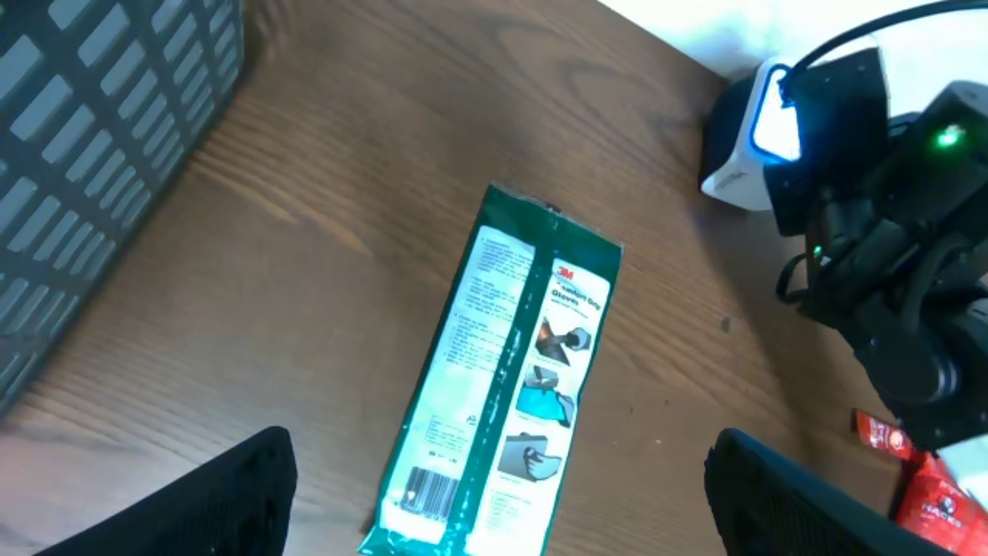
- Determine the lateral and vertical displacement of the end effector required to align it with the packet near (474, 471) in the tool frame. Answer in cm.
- 1.6 centimeters left, 22.1 centimeters down
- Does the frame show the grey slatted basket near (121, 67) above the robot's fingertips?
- yes
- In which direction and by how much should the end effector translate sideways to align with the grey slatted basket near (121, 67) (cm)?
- 15.8 centimeters left
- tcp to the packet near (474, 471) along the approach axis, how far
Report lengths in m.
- 0.201 meters
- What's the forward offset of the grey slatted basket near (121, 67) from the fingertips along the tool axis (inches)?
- 6.1 inches
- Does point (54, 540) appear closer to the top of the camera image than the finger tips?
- no
